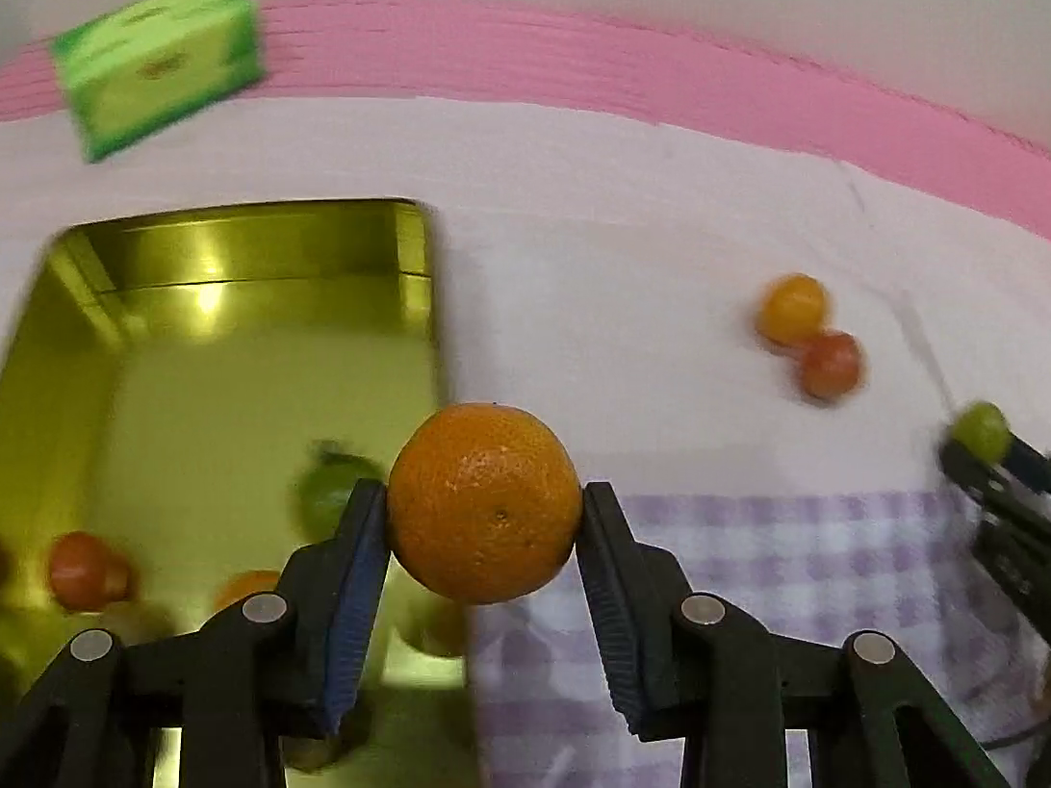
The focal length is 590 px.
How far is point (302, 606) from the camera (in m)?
0.079
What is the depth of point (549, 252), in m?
0.283
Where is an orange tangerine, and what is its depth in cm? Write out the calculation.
Pixel: (485, 503)
Endpoints: (389, 511), (581, 496)
Size in the image = sqrt((581 - 389)**2 + (511 - 496)**2) = 193 px
True size ~ 3.7 cm
Distance = focal length * true size / size in the image = 590 * 3.7 / 193 = 11.3 cm
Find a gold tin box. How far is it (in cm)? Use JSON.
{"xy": [26, 383], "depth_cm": 18.6}
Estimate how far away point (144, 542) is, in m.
0.188
